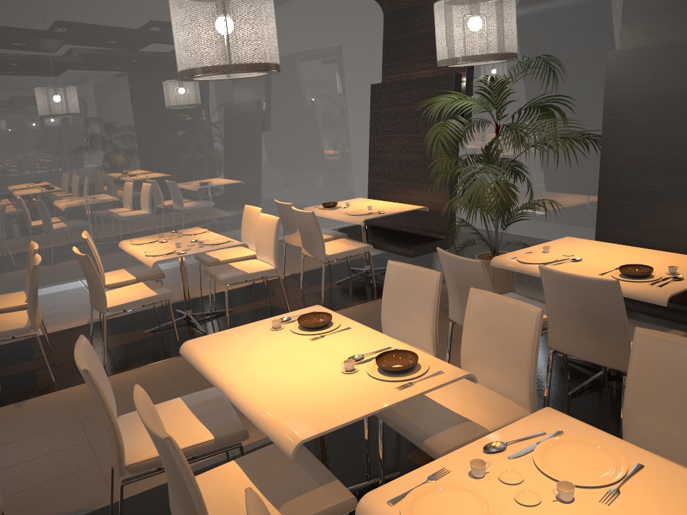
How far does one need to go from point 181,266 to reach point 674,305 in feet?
12.3

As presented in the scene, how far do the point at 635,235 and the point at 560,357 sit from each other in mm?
1068

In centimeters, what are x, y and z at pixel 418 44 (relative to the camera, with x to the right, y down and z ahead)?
(79, -224, 634)

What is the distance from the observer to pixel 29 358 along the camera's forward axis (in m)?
4.97

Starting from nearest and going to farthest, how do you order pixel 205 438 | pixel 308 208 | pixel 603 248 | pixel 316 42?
pixel 205 438, pixel 603 248, pixel 308 208, pixel 316 42

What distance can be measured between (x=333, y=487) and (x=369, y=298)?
3562 mm

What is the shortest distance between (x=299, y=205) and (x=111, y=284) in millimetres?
3625

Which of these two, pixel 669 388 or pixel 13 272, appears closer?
pixel 669 388

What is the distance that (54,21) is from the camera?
6485mm

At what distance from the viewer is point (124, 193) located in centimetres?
718

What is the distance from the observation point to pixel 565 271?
3.48 m

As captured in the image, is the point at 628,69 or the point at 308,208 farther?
the point at 308,208

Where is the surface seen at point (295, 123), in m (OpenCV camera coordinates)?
(-0.65, -1.81, 8.20)

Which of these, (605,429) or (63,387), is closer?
(605,429)

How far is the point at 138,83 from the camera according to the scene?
7.05 metres

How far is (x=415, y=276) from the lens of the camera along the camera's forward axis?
329 cm

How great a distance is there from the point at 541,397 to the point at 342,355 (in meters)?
1.57

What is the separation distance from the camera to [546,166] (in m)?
6.74

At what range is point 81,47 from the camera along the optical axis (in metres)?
6.67

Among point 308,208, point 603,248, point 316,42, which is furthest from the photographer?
point 316,42

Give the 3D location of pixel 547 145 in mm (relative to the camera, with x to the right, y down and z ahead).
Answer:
(1559, -859, 4651)

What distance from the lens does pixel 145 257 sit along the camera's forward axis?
487cm

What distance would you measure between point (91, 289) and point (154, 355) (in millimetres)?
688
